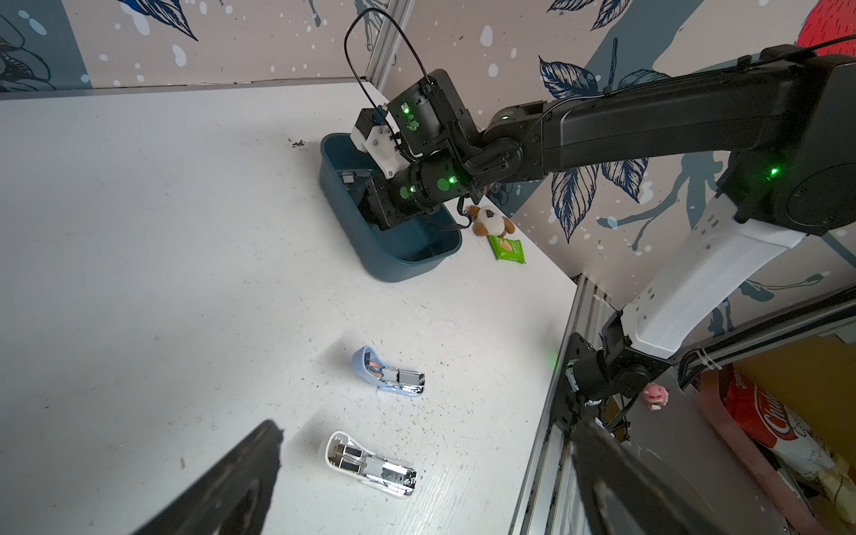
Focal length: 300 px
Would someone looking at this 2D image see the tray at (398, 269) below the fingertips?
No.

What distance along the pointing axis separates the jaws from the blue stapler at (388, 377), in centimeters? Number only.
19.2

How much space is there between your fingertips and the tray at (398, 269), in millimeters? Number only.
313

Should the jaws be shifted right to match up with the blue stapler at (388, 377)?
No.

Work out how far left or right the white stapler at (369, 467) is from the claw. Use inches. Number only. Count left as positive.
2.0

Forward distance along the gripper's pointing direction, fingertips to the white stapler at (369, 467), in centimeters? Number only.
11.3

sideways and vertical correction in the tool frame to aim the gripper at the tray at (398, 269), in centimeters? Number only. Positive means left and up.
(3.2, -10.2)

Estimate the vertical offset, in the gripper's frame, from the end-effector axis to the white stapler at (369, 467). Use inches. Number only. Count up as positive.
-8.1

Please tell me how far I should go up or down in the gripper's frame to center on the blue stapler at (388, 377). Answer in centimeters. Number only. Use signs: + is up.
-17.9

